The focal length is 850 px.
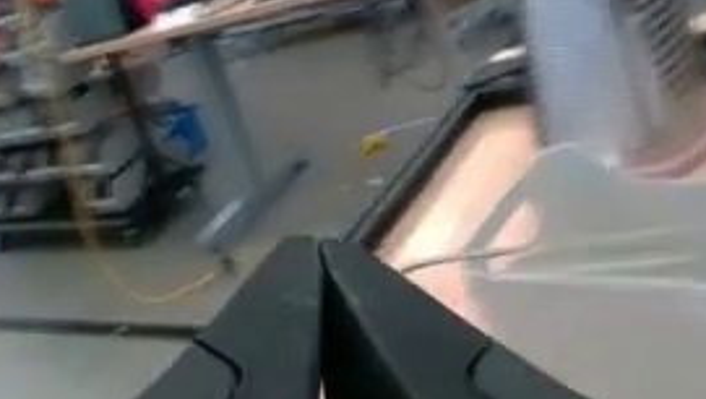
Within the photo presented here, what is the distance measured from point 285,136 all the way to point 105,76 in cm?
99.2

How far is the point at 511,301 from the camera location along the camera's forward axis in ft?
1.247

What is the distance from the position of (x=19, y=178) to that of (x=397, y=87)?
69.87 inches

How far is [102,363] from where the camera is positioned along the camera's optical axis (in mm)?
2431

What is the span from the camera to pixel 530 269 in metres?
0.479

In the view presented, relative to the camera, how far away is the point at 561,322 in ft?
1.229

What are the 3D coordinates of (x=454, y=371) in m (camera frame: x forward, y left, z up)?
(0.072, -0.008, -0.014)

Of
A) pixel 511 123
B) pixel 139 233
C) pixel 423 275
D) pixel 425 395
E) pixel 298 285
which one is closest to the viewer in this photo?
pixel 425 395

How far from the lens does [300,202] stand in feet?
10.304

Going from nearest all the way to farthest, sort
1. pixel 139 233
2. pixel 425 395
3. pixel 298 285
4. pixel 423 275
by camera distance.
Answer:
pixel 425 395 → pixel 298 285 → pixel 423 275 → pixel 139 233

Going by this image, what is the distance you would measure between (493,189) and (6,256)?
3.232 meters

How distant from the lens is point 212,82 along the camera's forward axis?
305.8cm

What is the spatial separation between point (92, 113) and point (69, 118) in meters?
0.098

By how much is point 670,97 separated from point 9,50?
280.5 cm

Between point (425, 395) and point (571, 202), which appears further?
point (571, 202)

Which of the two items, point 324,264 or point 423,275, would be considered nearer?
point 324,264

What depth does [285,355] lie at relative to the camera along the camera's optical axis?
7.4 cm

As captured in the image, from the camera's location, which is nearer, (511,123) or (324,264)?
(324,264)

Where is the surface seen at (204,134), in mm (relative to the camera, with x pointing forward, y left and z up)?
(3661, 662, 287)

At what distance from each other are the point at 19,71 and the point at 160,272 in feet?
3.092

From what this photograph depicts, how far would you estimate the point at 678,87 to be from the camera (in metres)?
0.610

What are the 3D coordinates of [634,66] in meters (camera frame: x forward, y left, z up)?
(0.582, -0.184, 0.089)

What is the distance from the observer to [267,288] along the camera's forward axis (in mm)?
89
